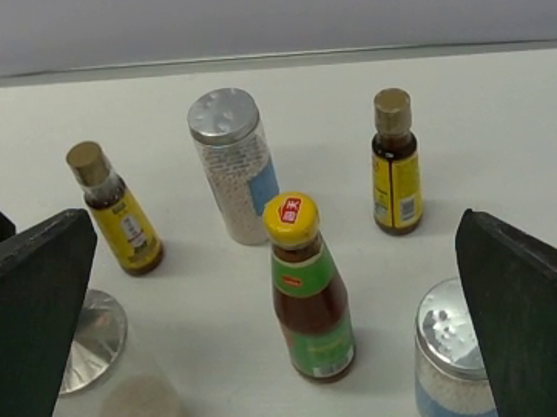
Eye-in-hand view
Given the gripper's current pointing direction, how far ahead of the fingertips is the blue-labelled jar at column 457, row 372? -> 38 mm
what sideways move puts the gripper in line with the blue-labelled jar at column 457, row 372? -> 101 mm to the right
